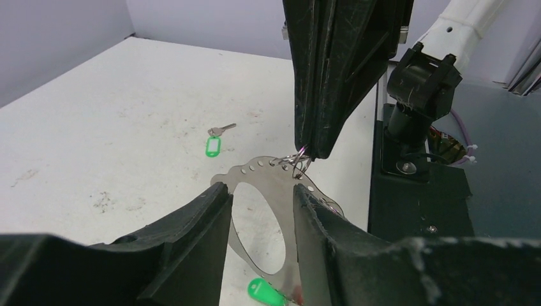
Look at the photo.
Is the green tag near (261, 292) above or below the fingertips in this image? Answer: below
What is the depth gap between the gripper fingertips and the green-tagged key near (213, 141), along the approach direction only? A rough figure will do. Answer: 0.23 m
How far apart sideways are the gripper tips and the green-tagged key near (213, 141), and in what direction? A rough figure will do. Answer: 0.09 m left
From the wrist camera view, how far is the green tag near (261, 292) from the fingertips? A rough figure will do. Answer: 0.19 m
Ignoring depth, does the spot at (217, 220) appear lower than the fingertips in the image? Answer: yes
